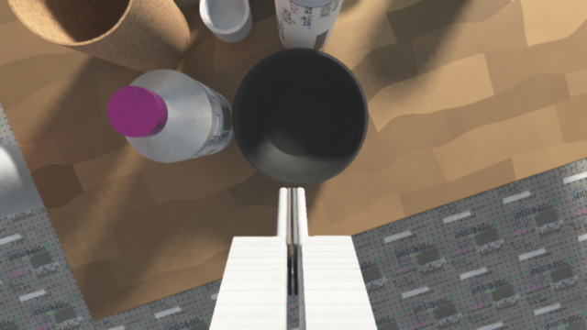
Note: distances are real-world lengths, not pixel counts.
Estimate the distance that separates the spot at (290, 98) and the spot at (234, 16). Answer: 10.0 cm.
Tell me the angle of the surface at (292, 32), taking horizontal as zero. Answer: 90 deg.
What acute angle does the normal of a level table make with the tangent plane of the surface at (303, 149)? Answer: 90 deg.
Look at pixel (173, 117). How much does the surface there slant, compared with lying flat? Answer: 55 deg.
